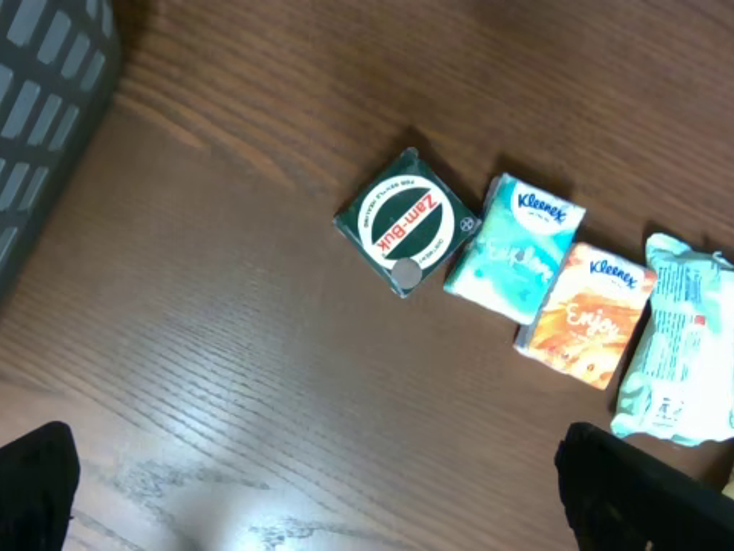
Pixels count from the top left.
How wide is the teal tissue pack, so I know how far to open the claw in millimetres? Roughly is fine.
50 mm.
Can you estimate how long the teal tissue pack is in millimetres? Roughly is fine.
73 mm.
